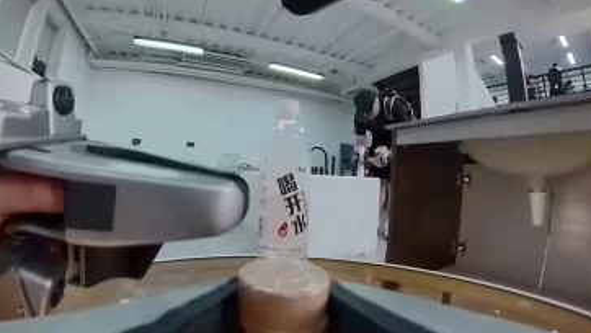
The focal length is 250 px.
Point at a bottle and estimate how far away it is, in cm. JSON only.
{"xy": [284, 162], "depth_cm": 28.0}
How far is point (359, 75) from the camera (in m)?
5.259
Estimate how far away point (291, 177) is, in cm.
27.9
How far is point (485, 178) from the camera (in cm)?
83.6
